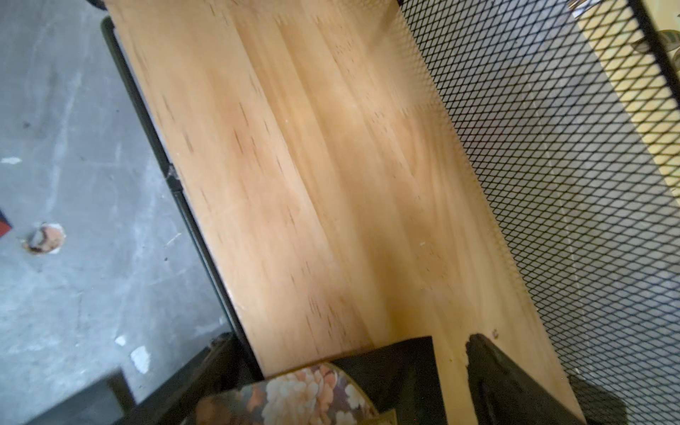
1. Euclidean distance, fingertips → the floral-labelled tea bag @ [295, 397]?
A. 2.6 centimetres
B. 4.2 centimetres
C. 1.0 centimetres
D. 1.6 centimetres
A. 2.6 centimetres
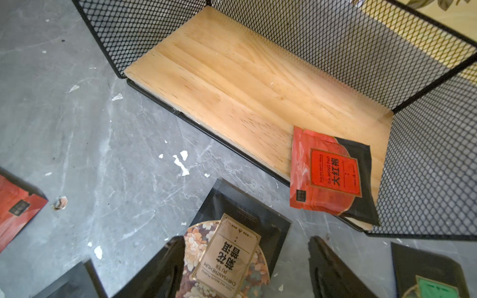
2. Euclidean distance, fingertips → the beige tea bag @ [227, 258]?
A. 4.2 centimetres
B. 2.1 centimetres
A. 4.2 centimetres
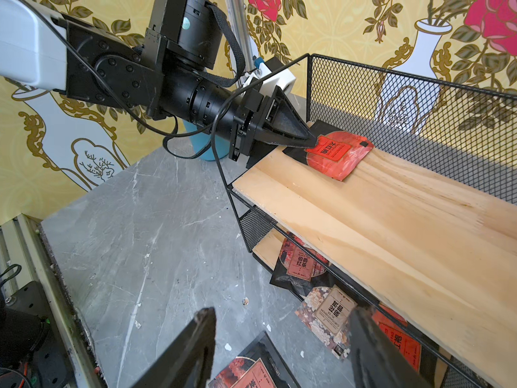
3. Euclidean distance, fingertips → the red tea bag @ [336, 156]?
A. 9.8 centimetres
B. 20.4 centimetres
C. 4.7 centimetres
B. 20.4 centimetres
